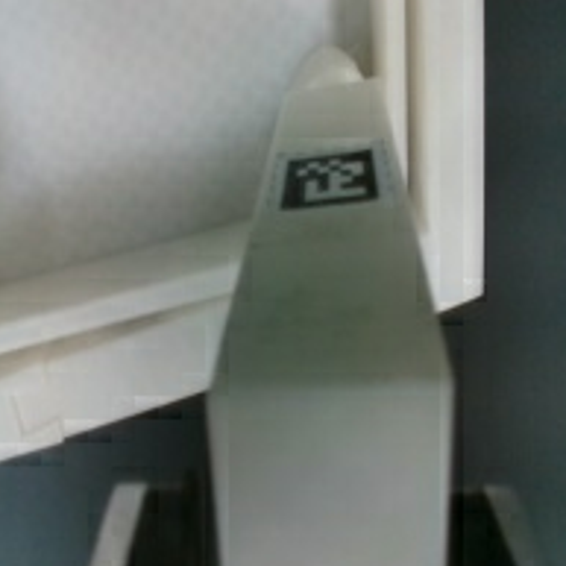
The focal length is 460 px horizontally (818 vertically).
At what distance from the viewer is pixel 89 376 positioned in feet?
0.601

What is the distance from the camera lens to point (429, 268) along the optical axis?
180 mm

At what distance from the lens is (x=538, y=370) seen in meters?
0.228

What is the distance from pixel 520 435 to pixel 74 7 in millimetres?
232

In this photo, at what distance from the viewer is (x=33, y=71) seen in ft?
0.589

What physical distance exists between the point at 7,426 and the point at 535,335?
0.771ft

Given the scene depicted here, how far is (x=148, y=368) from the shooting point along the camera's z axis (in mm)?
183

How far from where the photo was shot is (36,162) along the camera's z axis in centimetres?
18.8

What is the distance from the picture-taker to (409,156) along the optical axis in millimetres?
169

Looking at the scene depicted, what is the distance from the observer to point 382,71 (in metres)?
0.169

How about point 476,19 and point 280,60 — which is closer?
point 476,19

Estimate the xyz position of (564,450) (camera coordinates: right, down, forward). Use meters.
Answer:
(0.145, 0.048, 0.240)

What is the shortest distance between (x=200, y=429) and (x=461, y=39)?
0.490ft

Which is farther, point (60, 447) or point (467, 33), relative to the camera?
point (60, 447)

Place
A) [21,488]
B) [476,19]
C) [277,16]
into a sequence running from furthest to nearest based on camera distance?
[21,488] → [277,16] → [476,19]

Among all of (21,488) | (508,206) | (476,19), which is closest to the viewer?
(476,19)

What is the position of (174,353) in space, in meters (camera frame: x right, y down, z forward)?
(-0.043, 0.016, 0.182)

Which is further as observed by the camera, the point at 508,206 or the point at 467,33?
the point at 508,206

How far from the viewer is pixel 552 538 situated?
9.99 inches

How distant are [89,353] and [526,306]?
0.194 m

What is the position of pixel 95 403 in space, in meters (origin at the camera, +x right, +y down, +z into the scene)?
(-0.075, 0.027, 0.186)
